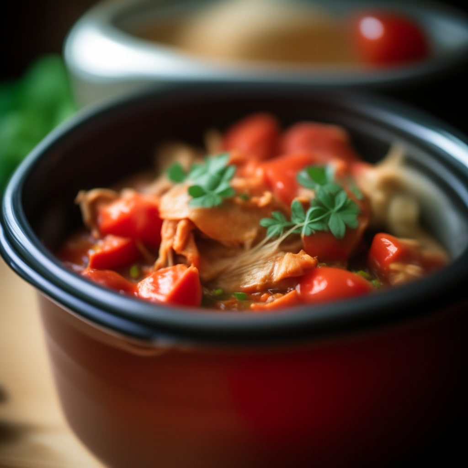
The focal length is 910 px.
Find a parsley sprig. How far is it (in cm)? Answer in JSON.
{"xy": [319, 209], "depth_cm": 37.8}
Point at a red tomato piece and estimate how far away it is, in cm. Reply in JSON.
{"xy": [319, 141], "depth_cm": 46.7}
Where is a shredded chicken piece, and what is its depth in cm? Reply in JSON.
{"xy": [221, 216], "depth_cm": 38.1}
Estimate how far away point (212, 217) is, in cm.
38.0
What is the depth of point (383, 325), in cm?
30.6
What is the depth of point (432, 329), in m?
0.332
